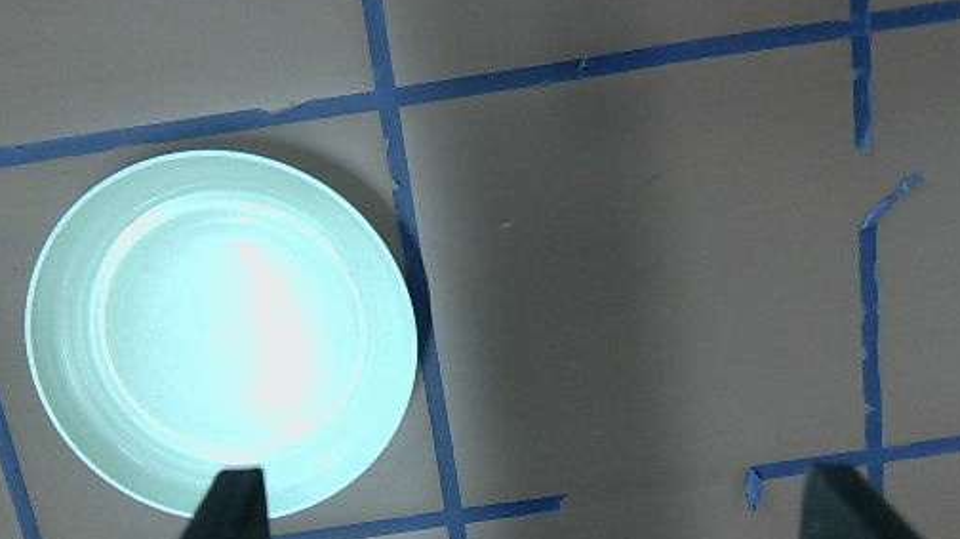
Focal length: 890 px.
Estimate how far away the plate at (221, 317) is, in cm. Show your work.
True size ≈ 19.7 cm
Edges: (25, 333), (416, 333)
Size in the image = 416 - 25 = 391 px
Depth = focal length · true size / size in the image = 890 · 19.7 / 391 = 44.8 cm
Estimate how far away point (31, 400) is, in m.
0.483
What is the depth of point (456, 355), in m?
0.482
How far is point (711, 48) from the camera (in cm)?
44.3
